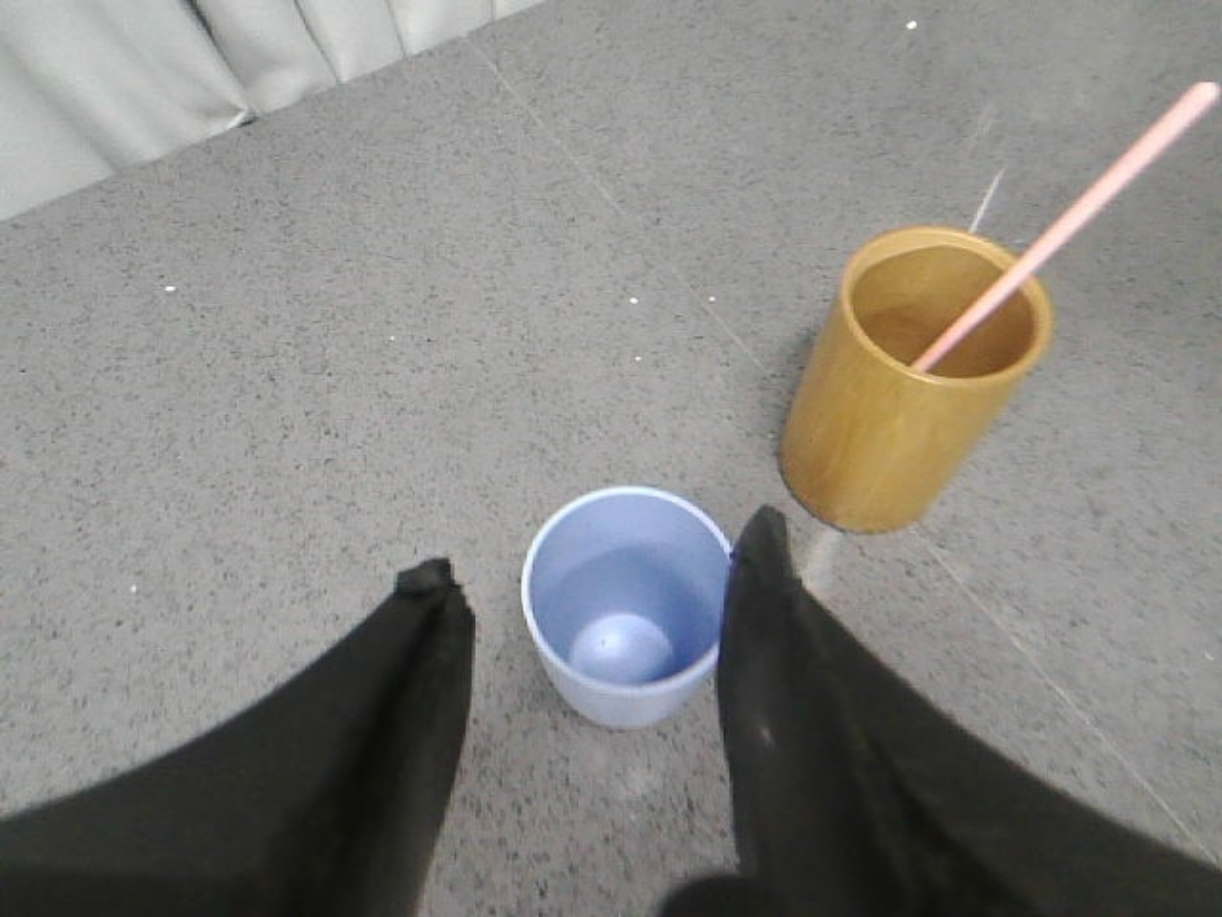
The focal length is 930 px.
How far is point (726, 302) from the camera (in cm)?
53.4
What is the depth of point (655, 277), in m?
0.542
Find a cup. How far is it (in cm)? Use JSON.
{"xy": [881, 430], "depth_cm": 38.1}
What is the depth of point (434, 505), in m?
0.464
